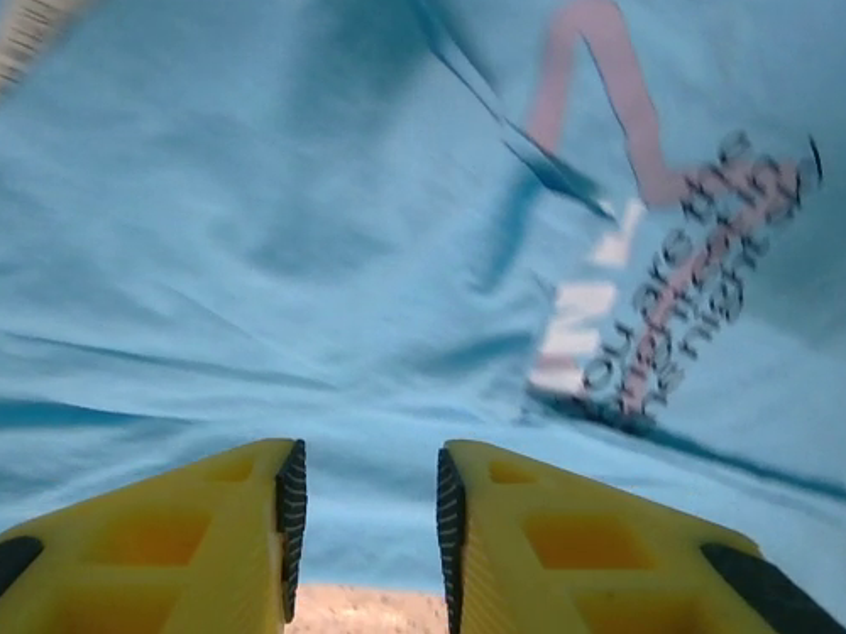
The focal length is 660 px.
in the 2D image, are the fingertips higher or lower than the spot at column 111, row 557 higher
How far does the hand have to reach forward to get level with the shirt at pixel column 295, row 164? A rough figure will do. 10 centimeters
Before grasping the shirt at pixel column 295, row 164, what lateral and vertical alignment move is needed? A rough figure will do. 2 centimeters to the left, 1 centimeter up
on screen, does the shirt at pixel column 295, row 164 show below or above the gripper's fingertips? above
